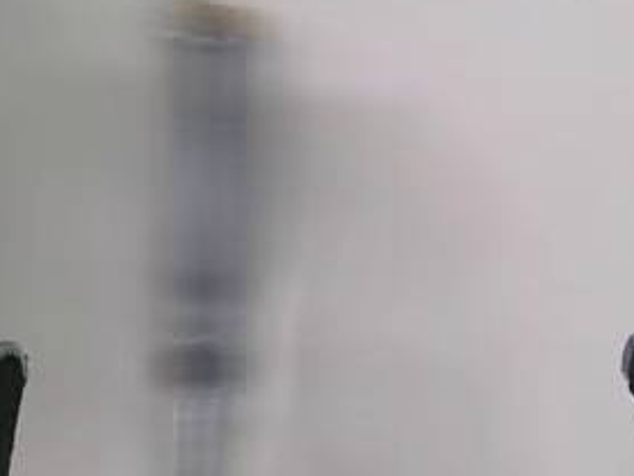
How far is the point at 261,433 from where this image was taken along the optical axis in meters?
0.150

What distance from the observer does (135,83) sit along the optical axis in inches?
6.54

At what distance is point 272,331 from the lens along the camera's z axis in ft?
0.510

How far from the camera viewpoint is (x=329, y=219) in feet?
0.530

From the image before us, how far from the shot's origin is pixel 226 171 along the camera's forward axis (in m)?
0.163

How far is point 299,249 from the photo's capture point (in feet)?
0.525

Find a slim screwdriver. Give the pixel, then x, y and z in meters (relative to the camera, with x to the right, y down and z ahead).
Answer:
(190, 365), at (-0.022, 0.022, 0.153)

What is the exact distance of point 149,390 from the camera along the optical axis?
15.1 cm

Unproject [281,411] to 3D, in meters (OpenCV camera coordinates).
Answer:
(-0.006, 0.030, 0.152)

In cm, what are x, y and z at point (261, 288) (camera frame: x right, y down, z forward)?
(-1.0, 0.9, 15.8)

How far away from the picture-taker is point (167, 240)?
0.521 feet
